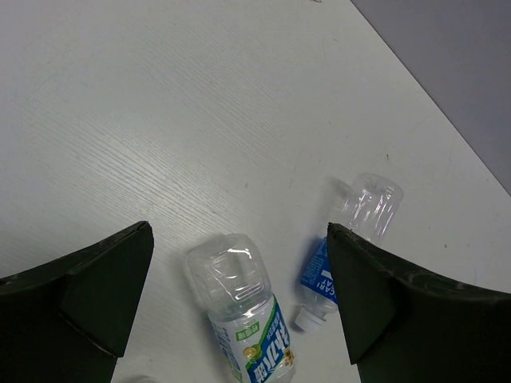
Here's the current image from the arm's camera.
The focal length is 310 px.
- Is the blue label near column 316, row 278 leftward or rightward of the gripper?
- right
- Left or right of the claw is the bottle near column 229, row 275?
- left
- how far forward must the claw go to be level with the blue label near column 316, row 278
Roughly is fine. Don't use digits.
- eight centimetres
- how far is the green-and-white label near column 254, row 342 off the gripper centerline, left or right? Roughly is fine. Don't use digits.
- one centimetre right
